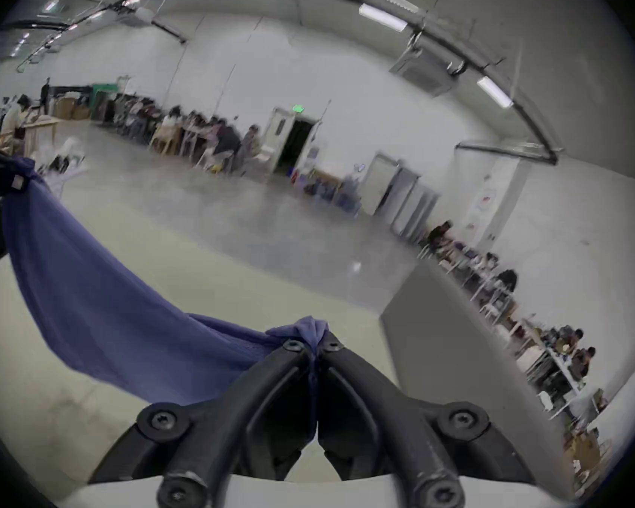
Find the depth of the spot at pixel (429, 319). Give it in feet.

2.8 feet

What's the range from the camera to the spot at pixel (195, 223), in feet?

7.2 feet

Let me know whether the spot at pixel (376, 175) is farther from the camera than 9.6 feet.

Yes

